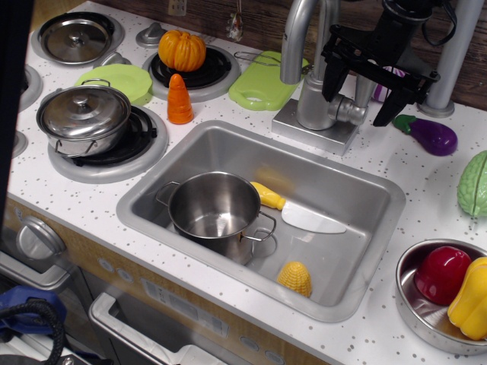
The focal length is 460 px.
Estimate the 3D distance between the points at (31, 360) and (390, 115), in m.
0.34
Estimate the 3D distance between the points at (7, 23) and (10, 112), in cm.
2.7
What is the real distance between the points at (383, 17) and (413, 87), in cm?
6.9
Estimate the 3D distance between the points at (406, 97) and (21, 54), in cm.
33.9
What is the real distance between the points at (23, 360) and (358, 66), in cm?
34.3
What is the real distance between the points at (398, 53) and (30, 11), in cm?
32.1
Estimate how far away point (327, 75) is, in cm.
42.8
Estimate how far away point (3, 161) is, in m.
0.14
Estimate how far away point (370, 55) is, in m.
0.39
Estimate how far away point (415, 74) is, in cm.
38.8
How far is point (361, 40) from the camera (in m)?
0.40
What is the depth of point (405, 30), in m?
0.36
